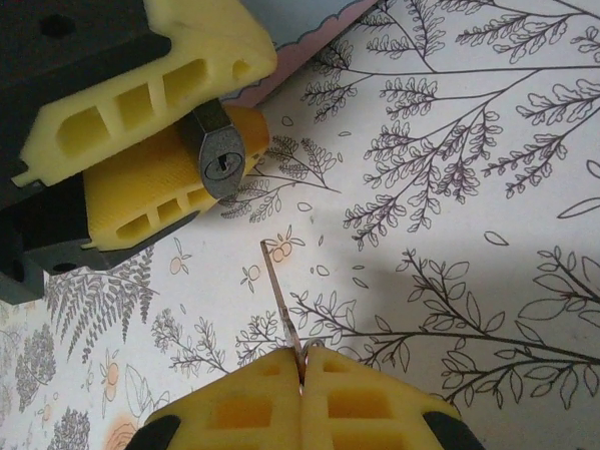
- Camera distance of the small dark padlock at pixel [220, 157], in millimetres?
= 101
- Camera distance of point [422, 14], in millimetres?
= 119
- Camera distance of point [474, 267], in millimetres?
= 93
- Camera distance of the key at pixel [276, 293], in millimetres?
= 129
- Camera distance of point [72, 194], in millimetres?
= 101
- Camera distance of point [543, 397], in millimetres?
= 79
